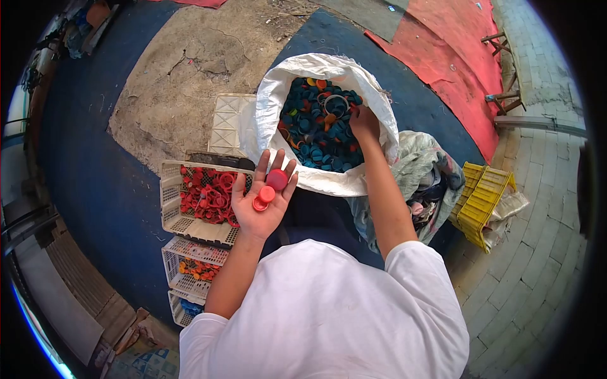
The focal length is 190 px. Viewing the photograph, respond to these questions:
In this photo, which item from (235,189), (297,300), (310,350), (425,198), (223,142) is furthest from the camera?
(223,142)

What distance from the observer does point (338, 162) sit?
23.11 inches

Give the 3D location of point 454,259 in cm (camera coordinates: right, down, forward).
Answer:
(167.0, 73.2, 146.0)

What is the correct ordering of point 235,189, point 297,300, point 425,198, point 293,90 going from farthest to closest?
point 425,198, point 293,90, point 235,189, point 297,300

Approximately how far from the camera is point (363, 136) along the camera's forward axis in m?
0.453

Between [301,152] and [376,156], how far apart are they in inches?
10.21

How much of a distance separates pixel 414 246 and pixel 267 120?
0.379 meters

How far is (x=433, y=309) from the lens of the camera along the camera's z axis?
0.168 metres

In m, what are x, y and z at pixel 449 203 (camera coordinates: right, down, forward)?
(0.702, 0.060, 0.686)

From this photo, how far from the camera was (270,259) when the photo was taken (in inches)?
14.72

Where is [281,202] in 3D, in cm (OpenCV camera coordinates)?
(-3.0, 2.4, 37.8)

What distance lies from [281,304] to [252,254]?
0.151 meters

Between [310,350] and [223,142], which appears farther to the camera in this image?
[223,142]

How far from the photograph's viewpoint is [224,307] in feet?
1.127

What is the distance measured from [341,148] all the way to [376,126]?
17.0 cm

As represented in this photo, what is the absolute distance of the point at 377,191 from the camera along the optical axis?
405 mm

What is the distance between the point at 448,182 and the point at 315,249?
2.597ft

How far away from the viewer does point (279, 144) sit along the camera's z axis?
1.902 ft

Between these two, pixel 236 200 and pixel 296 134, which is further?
pixel 296 134

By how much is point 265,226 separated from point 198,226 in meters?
0.682

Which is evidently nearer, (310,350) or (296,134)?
(310,350)

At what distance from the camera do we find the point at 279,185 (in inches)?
14.43

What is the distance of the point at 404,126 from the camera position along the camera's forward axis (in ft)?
4.513
